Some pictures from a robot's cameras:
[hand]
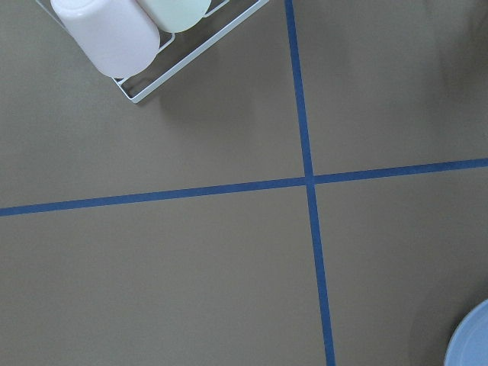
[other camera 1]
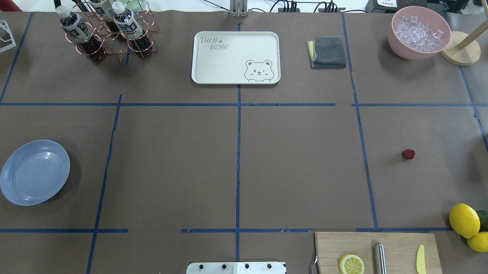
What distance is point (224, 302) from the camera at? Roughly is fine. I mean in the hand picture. Estimated at 41 cm.
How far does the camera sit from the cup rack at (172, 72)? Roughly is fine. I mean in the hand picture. It's 44 cm away.
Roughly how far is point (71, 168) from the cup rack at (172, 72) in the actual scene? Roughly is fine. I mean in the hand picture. Roughly 17 cm.
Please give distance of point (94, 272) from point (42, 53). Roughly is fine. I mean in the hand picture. Approximately 29 cm.
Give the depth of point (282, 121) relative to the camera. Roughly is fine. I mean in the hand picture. About 43 cm from the camera.
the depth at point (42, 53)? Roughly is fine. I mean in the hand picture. It's 46 cm away.
